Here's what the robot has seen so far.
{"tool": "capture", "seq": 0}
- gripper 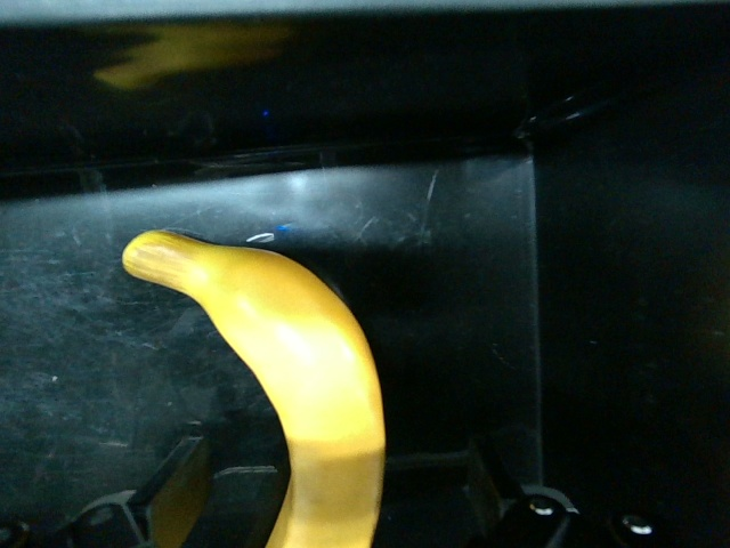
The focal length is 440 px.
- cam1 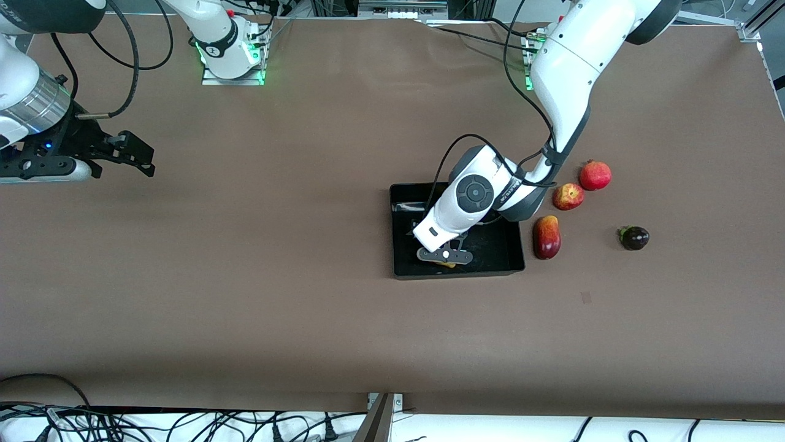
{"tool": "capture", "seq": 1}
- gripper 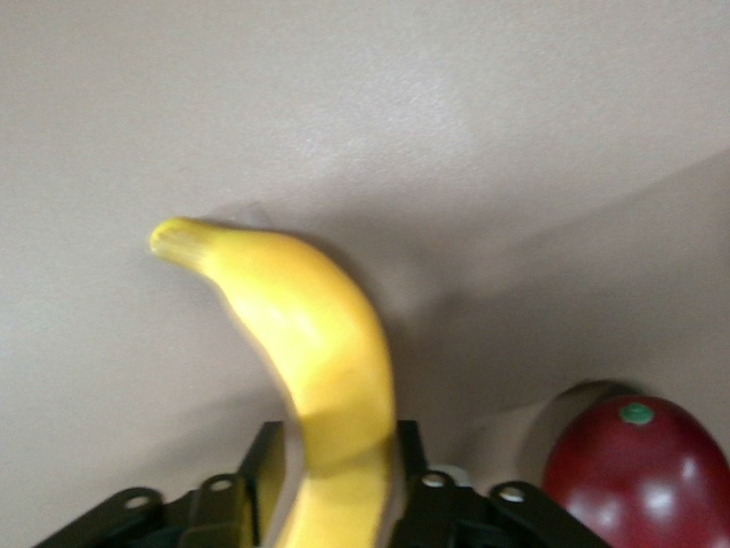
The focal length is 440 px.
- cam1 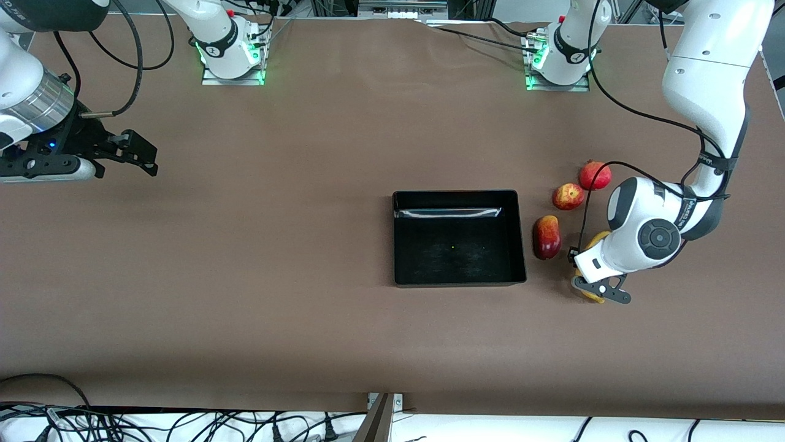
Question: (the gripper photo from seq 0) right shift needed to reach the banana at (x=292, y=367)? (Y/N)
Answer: N

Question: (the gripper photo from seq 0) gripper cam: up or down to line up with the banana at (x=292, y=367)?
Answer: Direction: up.

